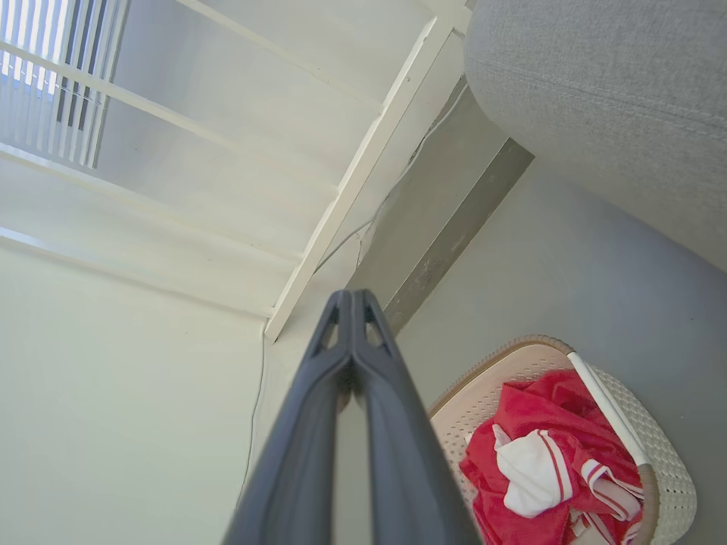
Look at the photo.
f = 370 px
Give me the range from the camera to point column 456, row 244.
Approximately 0.746m.
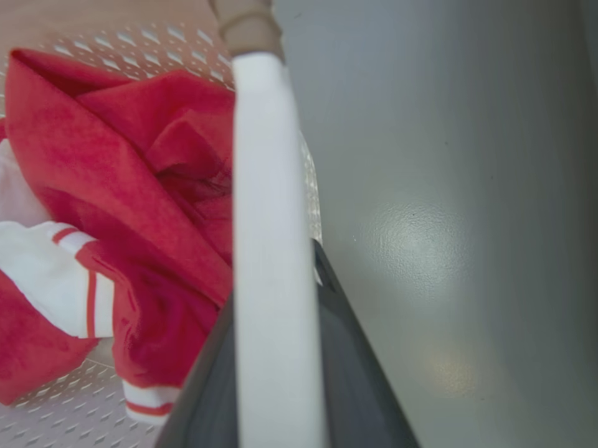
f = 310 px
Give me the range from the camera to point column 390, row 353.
Approximately 0.185m.
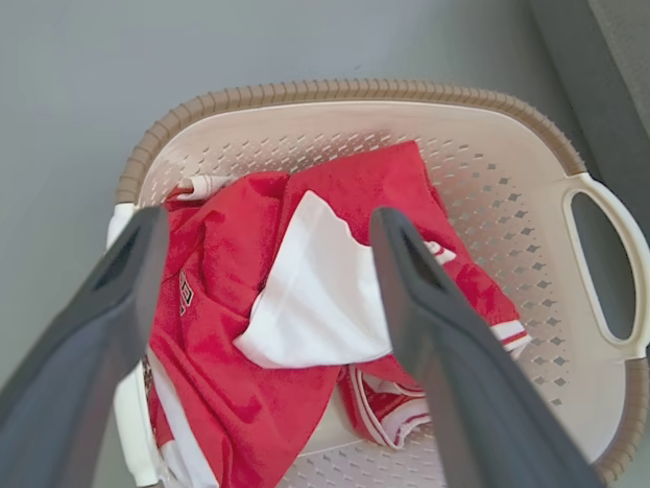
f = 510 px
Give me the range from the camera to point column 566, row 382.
Approximately 0.319m.
